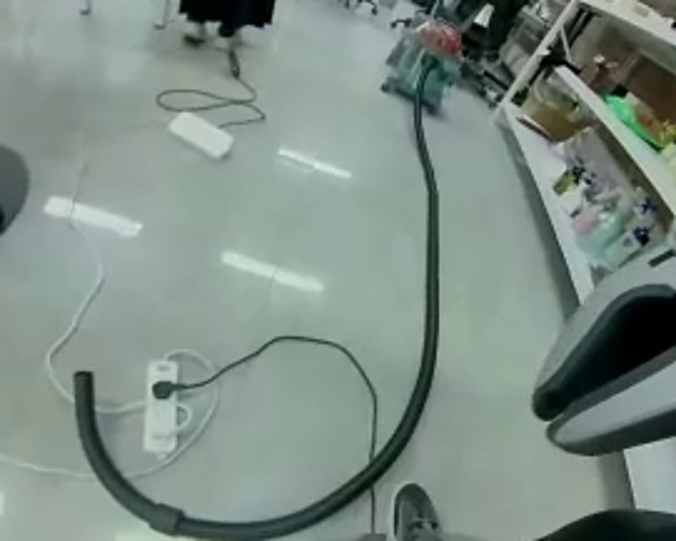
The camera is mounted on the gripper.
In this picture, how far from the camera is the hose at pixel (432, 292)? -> 1.14 m.
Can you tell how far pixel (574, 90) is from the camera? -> 1.64 m.
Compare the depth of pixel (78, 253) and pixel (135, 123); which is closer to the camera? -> Pixel (78, 253).
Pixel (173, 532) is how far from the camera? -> 0.52 m.
